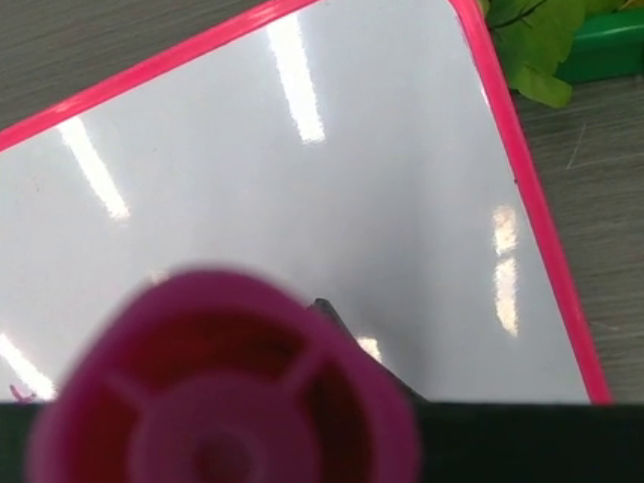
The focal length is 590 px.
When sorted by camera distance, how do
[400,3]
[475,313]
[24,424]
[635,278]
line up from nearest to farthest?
[24,424]
[400,3]
[475,313]
[635,278]

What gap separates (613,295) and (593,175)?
0.062 meters

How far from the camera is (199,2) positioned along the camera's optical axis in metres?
0.422

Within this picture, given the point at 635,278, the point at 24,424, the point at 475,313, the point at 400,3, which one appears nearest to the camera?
the point at 24,424

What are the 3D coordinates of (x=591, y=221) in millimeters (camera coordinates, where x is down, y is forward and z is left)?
(-10, 302, -135)

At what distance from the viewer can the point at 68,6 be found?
46.2cm

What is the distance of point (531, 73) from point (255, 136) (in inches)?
5.44

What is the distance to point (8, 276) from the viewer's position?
19.5 cm

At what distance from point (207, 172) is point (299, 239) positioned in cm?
3.5

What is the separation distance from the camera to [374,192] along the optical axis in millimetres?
175

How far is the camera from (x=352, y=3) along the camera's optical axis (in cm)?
16.2

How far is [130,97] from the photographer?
0.175 metres

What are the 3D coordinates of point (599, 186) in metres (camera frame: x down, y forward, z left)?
(-0.028, 0.305, -0.141)

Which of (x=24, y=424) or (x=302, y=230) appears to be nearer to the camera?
(x=24, y=424)

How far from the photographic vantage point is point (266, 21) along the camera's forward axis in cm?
16.6

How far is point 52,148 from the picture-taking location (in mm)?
182

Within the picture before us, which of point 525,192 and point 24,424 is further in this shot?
point 525,192

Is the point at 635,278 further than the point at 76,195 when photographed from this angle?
Yes

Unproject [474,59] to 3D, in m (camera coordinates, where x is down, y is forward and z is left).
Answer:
(-0.050, 0.163, -0.042)

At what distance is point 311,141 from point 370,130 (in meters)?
0.017

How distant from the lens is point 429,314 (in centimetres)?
18.4

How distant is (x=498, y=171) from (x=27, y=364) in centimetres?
17.0

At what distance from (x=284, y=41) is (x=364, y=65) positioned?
0.078 ft
